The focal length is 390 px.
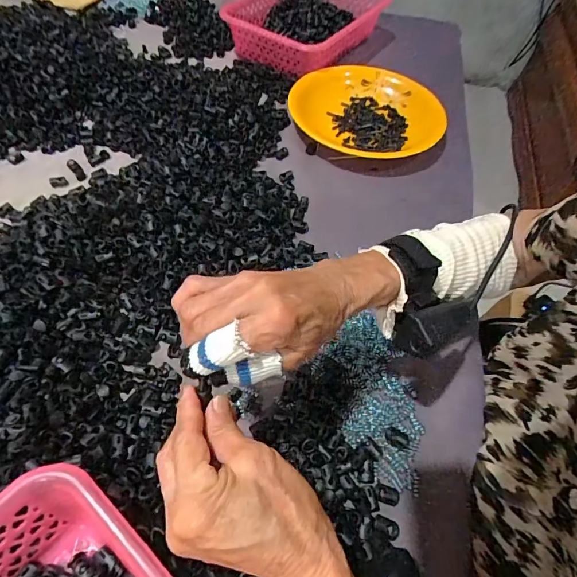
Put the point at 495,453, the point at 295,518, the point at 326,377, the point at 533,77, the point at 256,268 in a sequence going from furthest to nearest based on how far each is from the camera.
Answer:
the point at 533,77
the point at 256,268
the point at 326,377
the point at 495,453
the point at 295,518

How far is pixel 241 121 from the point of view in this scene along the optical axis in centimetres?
57.8

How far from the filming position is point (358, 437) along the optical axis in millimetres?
361

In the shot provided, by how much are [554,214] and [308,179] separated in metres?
0.33

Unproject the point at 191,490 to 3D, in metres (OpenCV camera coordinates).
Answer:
(-0.048, 0.101, 0.193)

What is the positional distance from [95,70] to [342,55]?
1.459 feet

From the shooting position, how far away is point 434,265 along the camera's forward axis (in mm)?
302

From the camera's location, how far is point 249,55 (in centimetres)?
71.9

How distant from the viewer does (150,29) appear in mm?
781

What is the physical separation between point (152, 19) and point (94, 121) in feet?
1.21

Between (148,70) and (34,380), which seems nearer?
(34,380)

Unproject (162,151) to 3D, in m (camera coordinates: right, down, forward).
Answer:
(-0.182, -0.197, 0.558)

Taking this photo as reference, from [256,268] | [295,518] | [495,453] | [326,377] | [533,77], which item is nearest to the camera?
[295,518]

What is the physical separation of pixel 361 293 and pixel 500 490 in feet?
0.64

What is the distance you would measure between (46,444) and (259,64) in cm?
67.5

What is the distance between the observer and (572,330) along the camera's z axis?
11.69 inches

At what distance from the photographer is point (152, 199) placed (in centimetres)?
44.9

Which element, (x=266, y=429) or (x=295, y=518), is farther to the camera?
(x=266, y=429)

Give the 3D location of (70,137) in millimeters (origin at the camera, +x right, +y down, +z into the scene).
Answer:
(-326, -226, 578)

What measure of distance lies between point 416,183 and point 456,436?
1.216ft

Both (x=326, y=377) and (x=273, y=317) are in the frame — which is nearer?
(x=273, y=317)

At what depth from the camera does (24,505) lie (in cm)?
26.6

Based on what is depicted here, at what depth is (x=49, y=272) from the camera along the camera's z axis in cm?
40.3
